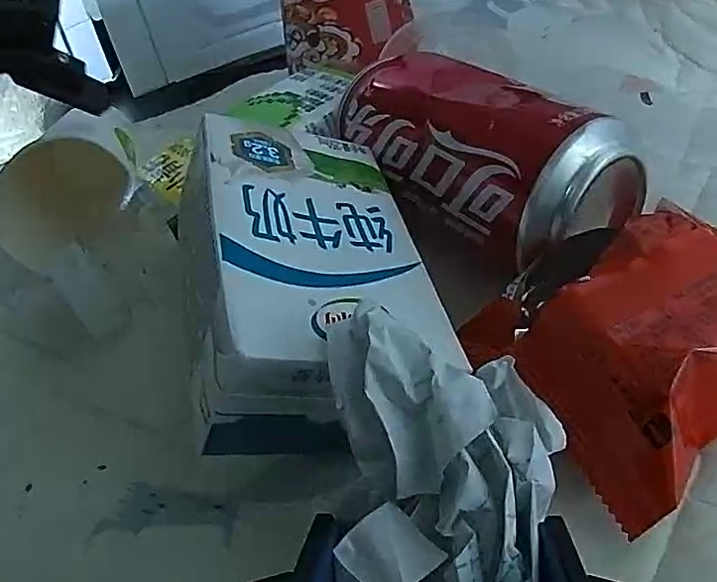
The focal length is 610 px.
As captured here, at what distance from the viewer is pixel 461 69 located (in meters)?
0.219

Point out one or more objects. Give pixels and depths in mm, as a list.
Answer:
- crumpled grey-white paper wad (446, 458): 110 mm
- milk carton (298, 260): 159 mm
- cup (59, 190): 256 mm
- orange snack bag (664, 359): 134 mm
- red cola can (486, 161): 184 mm

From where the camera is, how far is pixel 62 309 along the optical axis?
26.1 cm

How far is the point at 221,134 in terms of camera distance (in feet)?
0.619

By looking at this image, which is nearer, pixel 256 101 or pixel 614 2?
pixel 256 101

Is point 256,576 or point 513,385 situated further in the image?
point 256,576

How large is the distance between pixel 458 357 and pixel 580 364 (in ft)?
0.101

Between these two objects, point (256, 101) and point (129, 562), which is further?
point (256, 101)

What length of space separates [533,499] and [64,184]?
0.791 ft

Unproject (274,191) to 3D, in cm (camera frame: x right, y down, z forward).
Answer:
(-2.5, -2.9, 17.7)

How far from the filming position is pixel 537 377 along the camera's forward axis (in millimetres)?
152

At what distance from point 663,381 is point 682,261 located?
45 millimetres

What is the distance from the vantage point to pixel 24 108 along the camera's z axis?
41.4cm

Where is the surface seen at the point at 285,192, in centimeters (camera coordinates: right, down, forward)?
(-2.2, -2.9, 18.0)

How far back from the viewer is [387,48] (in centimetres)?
29.6

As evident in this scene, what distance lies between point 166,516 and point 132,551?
0.016 m

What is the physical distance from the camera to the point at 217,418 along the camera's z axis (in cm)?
13.9

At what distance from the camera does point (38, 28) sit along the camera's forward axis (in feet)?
0.645
